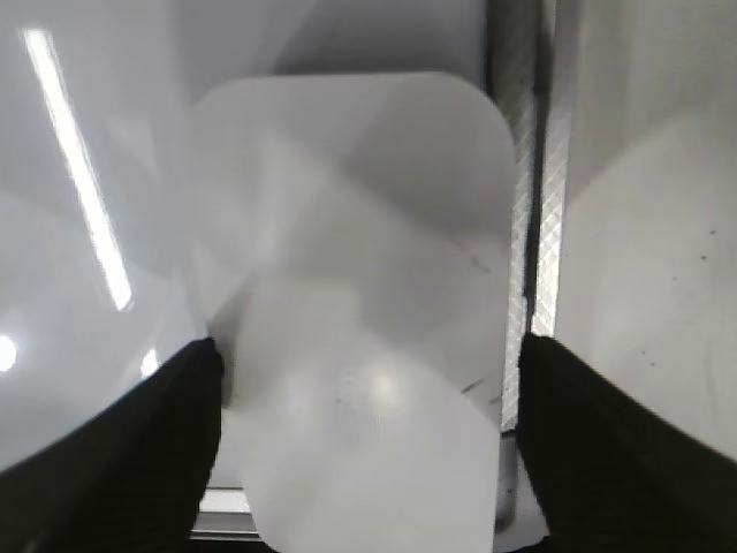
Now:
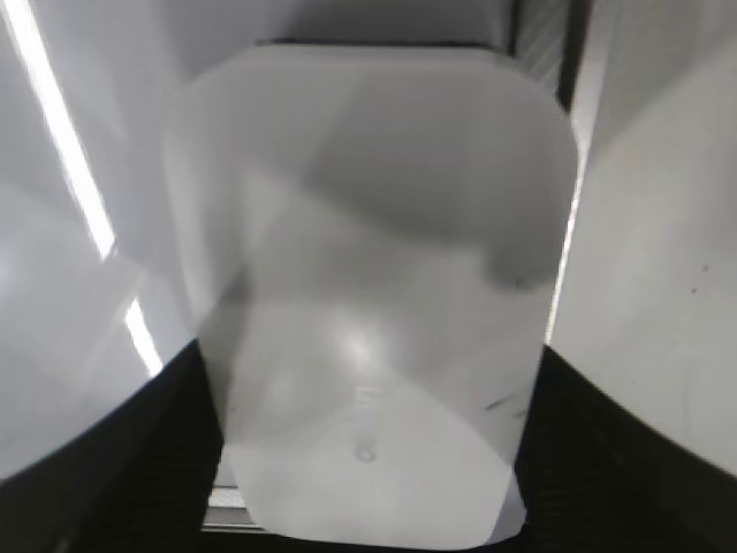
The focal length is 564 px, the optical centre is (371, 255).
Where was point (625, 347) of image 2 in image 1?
[643, 319]
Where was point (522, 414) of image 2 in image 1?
moved
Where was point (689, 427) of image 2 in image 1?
[720, 415]
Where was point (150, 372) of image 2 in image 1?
[151, 361]
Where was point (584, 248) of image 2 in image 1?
[590, 206]
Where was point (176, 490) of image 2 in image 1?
on the gripper
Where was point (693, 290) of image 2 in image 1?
[709, 251]
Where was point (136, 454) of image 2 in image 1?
on the gripper
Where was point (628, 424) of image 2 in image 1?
on the gripper
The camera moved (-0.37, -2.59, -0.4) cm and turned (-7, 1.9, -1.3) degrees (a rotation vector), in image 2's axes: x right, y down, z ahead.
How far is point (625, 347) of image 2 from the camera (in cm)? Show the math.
In image 1: (643, 319)
Lens distortion: small
Without the rotation = (643, 319) rotated by (7, -1.9, 1.3) degrees = (618, 255)
Parallax in y = 255 - 347 = -92 px
Pixels from centre = 255 - 255 = 0 px
Depth = (focal length · move down - pixels from centre · move ahead) / parallax = (564 · (-2.59) - 0 · (-0.4)) / (-92) = (-1460.76 - 0) / (-92) = -1460.76 / (-92) = 15.9 cm
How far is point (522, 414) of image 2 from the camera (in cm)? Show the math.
In image 1: it moved, so can't triangulate
Estimated depth ≈ 10.3 cm
